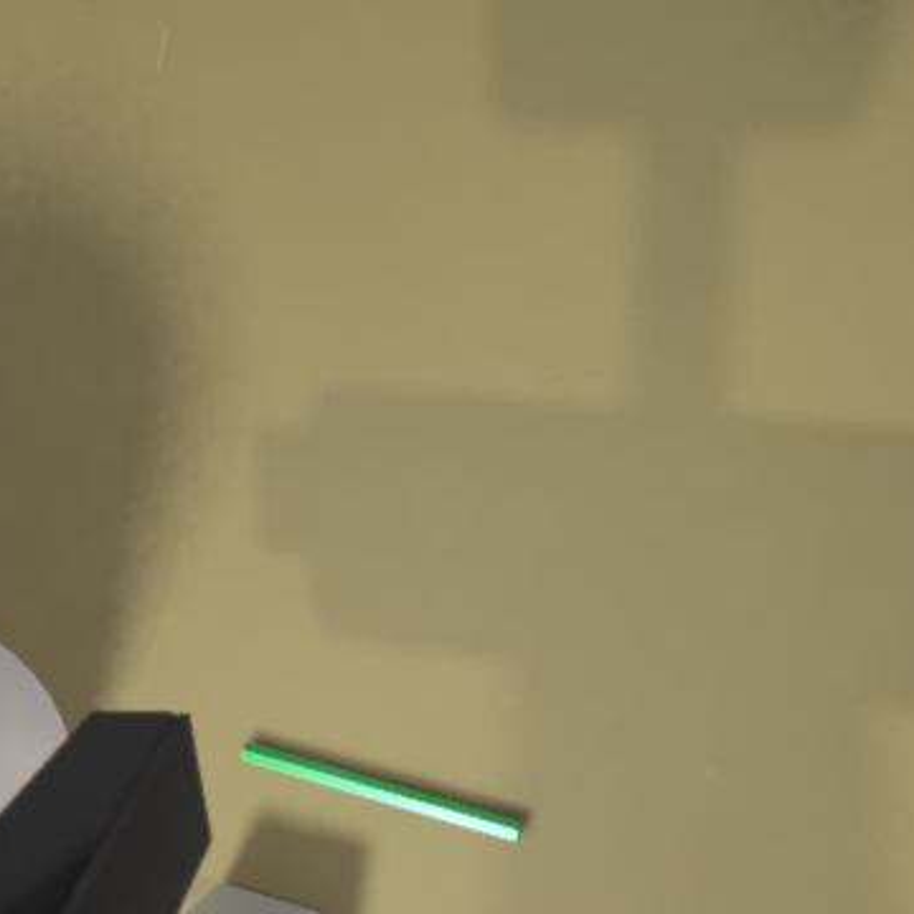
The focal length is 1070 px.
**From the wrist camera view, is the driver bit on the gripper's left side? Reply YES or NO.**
YES

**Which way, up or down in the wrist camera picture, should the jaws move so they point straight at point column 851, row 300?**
Up

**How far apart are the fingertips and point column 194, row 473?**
About 16 cm

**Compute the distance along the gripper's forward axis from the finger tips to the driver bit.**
About 9 cm

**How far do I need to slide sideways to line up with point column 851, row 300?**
5 cm right

